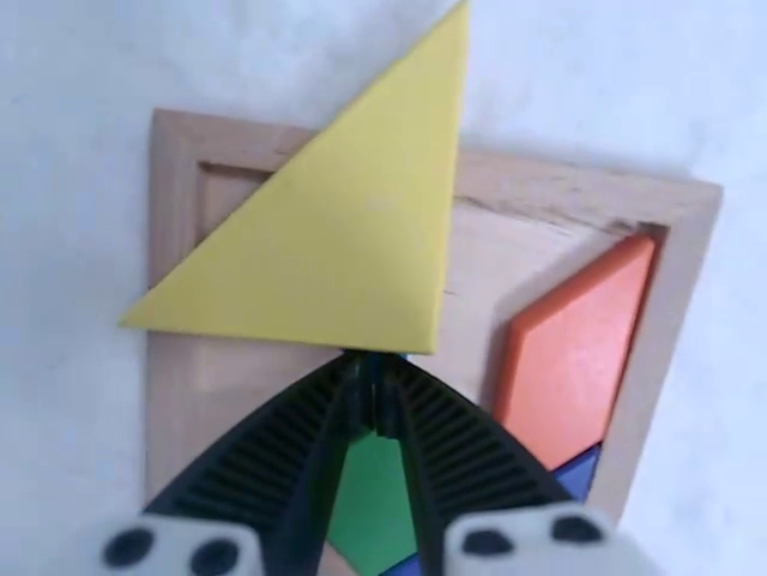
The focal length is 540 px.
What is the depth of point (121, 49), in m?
0.112
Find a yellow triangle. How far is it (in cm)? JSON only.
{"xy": [331, 257], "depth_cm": 11.2}
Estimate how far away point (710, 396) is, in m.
0.135
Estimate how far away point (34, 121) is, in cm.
11.6
